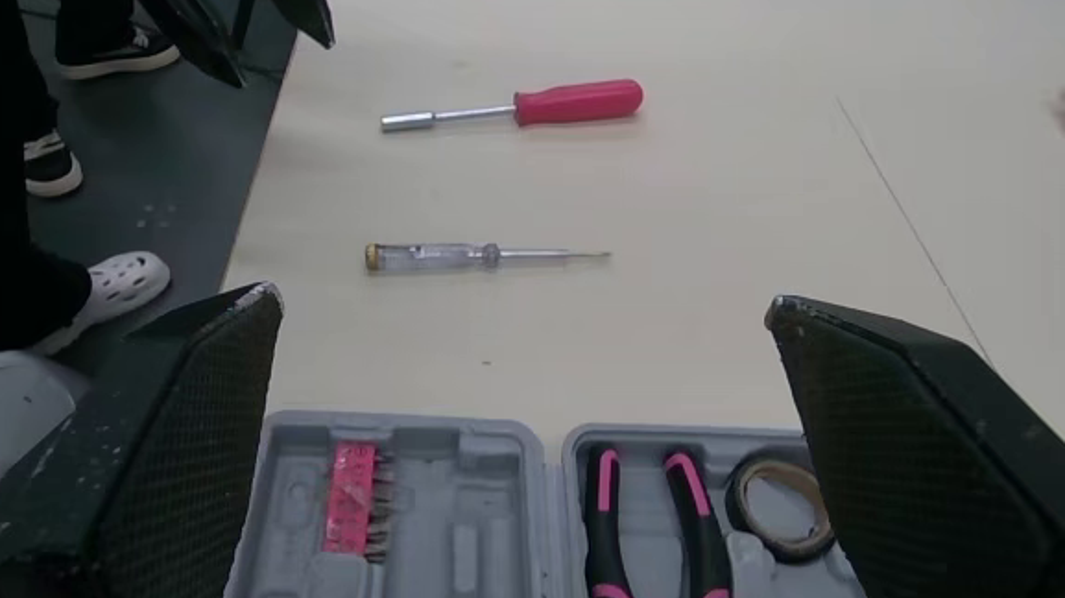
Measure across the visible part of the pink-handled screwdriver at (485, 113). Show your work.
Physical size ≈ 17.0 cm
Edge pixels: (382, 126), (640, 96)
Size in pixels = √((640 − 382)² + (126 − 96)²) = 260 px
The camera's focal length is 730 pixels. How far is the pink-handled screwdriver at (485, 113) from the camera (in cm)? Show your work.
Distance from the camera = focal length × physical size / size in pixels = 730 × 17.0 / 260 = 47.7 cm
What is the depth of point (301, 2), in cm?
41.4
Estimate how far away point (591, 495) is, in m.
0.285
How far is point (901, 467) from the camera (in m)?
0.073
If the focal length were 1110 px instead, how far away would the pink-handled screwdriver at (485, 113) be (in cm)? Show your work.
Distance from the camera = focal length × physical size / size in pixels = 1110 × 17.0 / 260 = 72.6 cm
